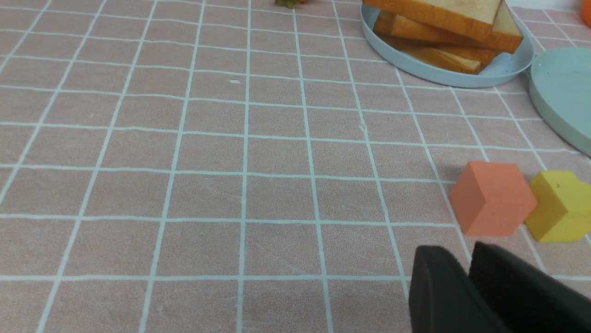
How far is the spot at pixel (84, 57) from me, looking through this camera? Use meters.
0.346 meters, roughly.
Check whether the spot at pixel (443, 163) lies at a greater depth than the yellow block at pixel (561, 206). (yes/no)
Yes
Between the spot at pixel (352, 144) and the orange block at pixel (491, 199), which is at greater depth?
That's the spot at pixel (352, 144).
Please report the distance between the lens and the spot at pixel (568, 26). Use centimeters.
About 56.7 centimeters.
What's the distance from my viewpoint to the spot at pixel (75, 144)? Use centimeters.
It's about 27.8 centimeters away.
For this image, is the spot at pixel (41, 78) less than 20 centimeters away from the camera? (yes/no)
No
